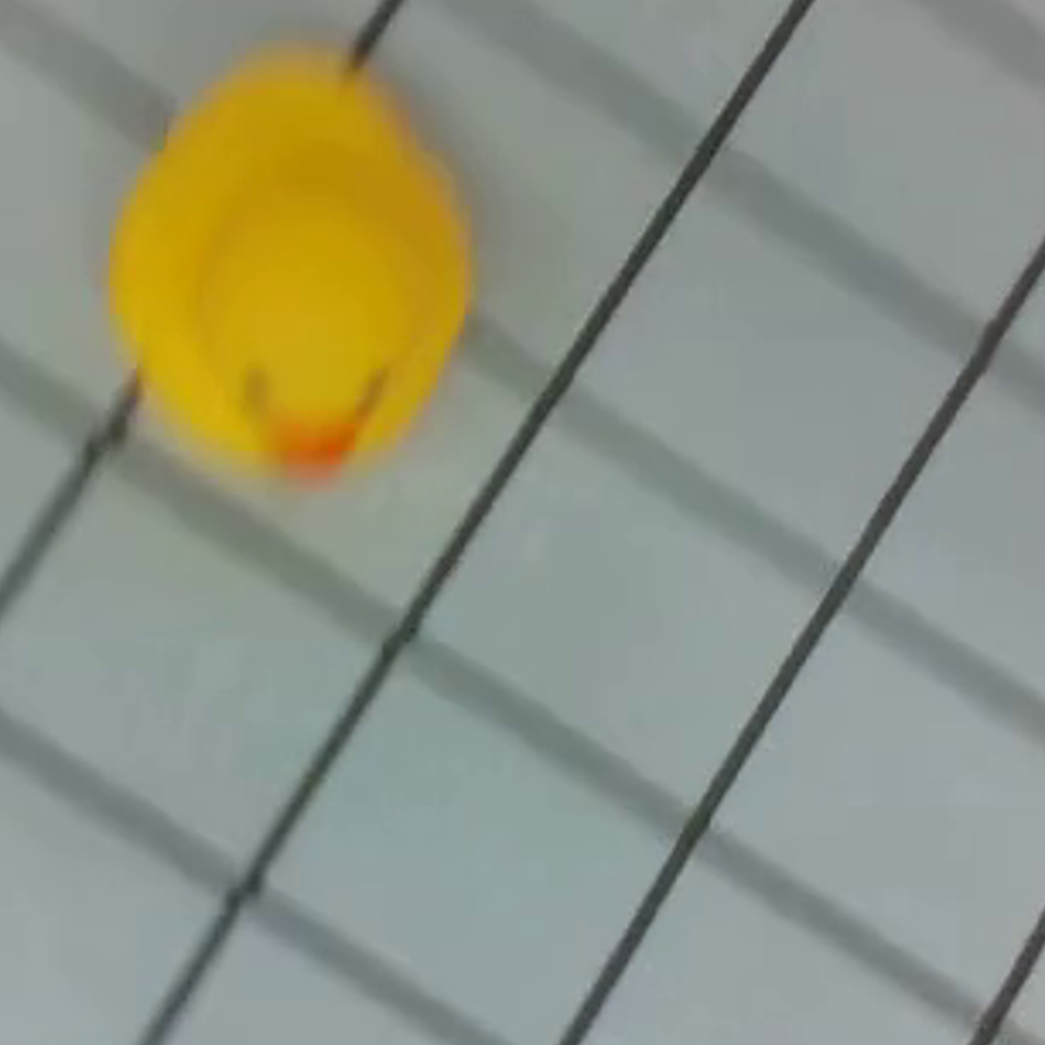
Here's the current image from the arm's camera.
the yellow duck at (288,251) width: 2.0 inches
